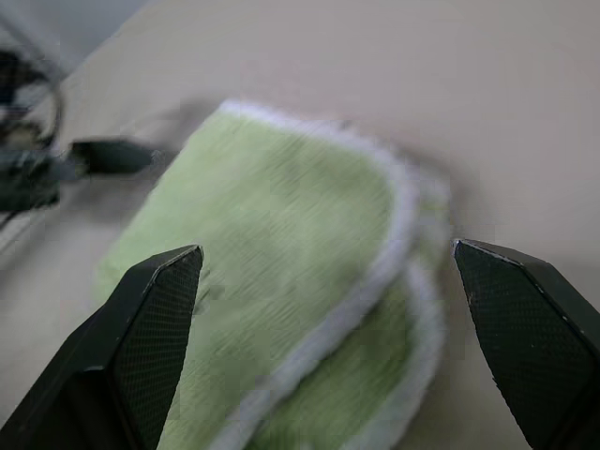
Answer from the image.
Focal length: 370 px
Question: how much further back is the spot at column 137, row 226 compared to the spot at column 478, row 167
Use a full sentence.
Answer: How much farther the spot at column 137, row 226 is than the spot at column 478, row 167 from the camera: 0.072 m.

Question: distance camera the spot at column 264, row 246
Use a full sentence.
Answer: Relative to the camera, the spot at column 264, row 246 sits at a depth of 0.153 m.

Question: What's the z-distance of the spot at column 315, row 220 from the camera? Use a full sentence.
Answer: The spot at column 315, row 220 is at a depth of 0.150 m.

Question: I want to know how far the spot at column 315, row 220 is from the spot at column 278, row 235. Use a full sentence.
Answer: Going straight from the spot at column 315, row 220 to the spot at column 278, row 235 covers 0.016 m.

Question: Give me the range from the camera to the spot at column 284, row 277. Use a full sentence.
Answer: The distance between the lens and the spot at column 284, row 277 is 0.143 m.

